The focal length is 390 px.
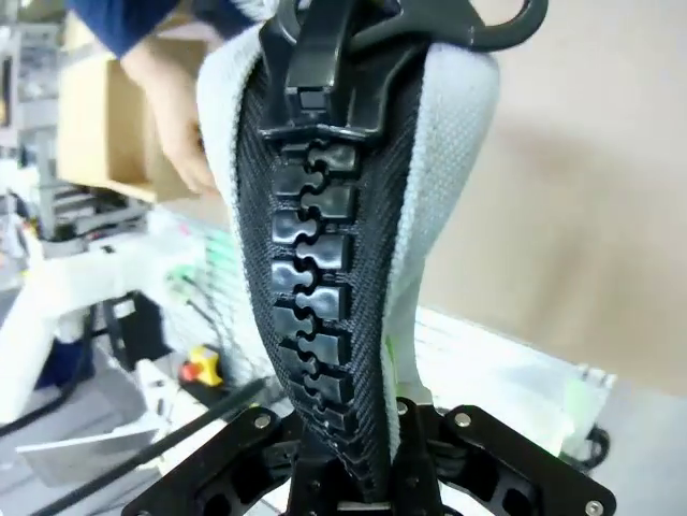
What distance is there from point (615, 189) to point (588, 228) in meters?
0.043

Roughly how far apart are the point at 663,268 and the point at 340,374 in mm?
347

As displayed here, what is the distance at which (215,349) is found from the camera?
3.018ft

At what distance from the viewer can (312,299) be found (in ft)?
0.220

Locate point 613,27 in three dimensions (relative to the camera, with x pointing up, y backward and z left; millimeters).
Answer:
(204, -232, -232)

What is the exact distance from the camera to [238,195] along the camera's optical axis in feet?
0.234

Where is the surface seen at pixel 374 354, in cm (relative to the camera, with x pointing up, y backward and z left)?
(-1.6, -7.0, -0.6)

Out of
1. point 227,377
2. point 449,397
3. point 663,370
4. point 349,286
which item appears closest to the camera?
point 349,286

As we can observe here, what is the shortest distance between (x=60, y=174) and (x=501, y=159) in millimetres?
823

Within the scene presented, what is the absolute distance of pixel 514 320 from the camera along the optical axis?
1.190 feet

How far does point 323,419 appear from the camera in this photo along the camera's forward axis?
78 millimetres

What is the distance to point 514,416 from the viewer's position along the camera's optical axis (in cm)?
49.4

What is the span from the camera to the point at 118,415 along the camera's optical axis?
2.993 meters

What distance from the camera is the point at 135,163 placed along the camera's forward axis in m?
0.633

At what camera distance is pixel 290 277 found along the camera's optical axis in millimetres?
67

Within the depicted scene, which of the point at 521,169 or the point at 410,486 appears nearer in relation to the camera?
the point at 410,486

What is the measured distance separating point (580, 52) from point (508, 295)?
0.240 meters

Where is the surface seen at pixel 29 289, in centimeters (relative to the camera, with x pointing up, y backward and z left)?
(-4.7, -58.9, 61.3)

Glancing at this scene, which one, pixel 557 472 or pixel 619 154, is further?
pixel 619 154

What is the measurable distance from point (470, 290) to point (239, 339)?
0.617 meters

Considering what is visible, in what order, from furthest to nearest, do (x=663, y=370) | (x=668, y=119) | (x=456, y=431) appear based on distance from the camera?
(x=663, y=370) → (x=668, y=119) → (x=456, y=431)

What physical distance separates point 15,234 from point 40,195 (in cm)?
95.3

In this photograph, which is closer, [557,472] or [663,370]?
[557,472]
